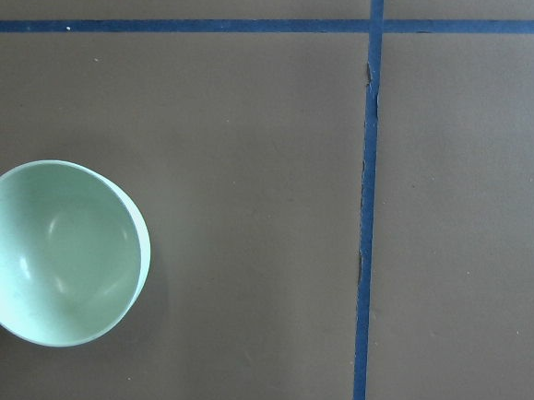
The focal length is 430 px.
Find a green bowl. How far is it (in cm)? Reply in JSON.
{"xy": [75, 239], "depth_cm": 35.3}
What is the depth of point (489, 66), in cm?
33.3
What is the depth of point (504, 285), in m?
0.34
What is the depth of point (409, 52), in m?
0.34
